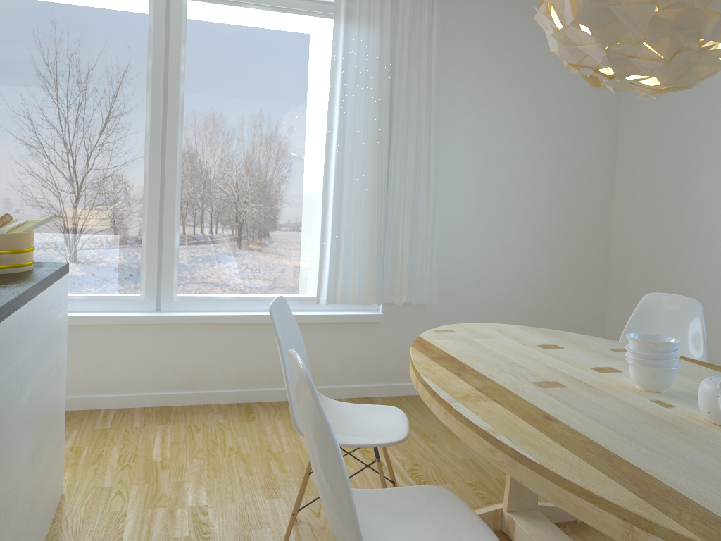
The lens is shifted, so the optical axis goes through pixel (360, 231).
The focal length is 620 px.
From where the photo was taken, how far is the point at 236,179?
12.4 feet

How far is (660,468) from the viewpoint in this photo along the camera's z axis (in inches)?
51.4

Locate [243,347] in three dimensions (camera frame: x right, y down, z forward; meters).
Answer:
(-0.70, 0.70, 3.76)

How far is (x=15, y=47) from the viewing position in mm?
3407

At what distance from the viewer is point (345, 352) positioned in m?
3.94

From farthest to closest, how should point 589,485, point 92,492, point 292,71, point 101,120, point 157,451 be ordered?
point 292,71 > point 101,120 > point 157,451 > point 92,492 > point 589,485

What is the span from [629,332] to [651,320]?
0.11 metres

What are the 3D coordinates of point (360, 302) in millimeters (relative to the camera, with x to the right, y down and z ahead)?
(-2, 437, 3817)

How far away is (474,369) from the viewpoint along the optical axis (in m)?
2.02

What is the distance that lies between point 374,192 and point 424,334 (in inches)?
56.9

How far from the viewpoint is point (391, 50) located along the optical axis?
3.83 m

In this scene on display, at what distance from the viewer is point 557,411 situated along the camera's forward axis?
164 centimetres

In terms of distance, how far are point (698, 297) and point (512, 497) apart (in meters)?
2.03

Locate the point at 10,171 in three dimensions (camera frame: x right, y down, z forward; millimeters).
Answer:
(-1931, -329, 3436)

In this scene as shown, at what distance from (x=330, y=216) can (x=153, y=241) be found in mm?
1050

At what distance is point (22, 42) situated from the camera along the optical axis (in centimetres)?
342

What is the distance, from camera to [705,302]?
12.0ft

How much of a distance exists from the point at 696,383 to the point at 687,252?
6.72 ft

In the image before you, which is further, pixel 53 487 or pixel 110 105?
pixel 110 105

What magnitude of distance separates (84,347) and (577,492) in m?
3.04

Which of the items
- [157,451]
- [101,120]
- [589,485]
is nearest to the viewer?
[589,485]

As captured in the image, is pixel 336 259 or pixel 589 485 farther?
pixel 336 259

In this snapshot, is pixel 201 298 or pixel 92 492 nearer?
pixel 92 492
